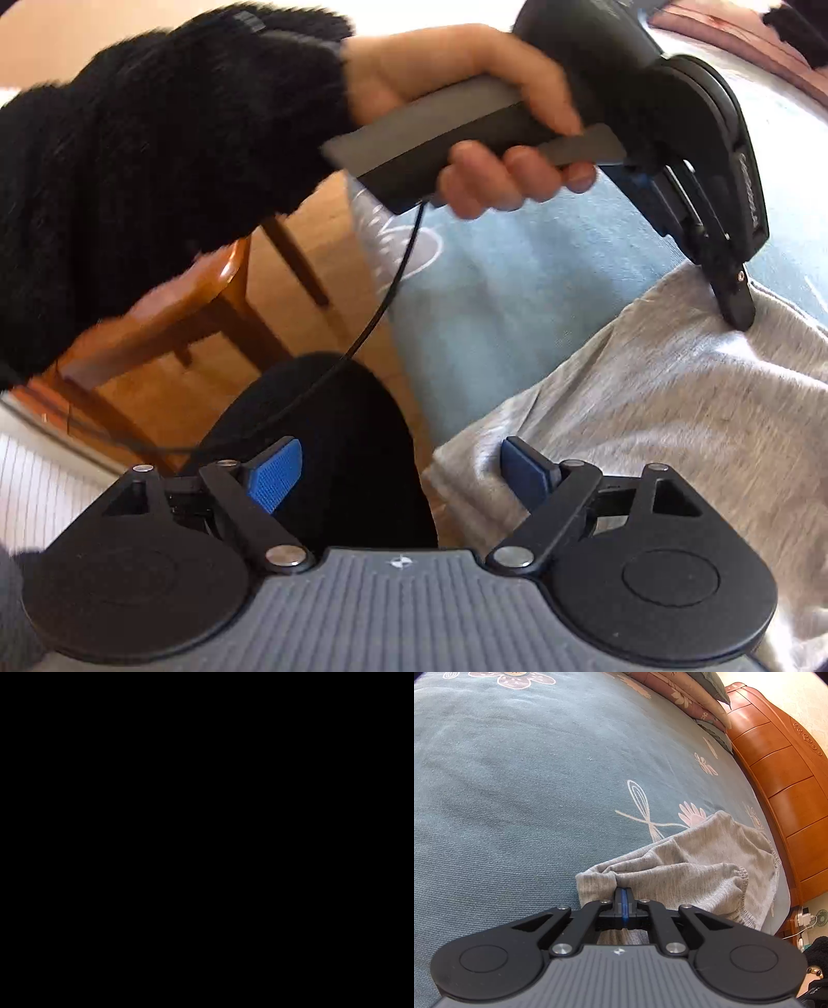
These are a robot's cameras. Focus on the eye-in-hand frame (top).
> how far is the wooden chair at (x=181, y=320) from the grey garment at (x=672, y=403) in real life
0.49 m
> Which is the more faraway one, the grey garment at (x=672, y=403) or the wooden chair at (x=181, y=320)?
The wooden chair
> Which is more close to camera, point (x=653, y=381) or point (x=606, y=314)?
Point (x=653, y=381)
